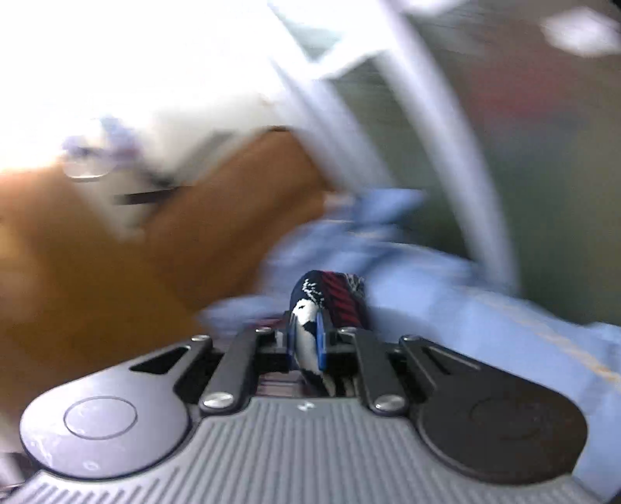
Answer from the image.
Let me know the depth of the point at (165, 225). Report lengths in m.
around 0.424 metres
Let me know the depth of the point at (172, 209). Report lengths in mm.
around 424 millimetres
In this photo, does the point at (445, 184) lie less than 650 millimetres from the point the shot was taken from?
yes
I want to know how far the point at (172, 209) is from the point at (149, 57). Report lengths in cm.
around 32.3 centimetres
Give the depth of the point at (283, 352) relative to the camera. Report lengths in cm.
around 9.2 centimetres
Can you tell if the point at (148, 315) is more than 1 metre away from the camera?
no
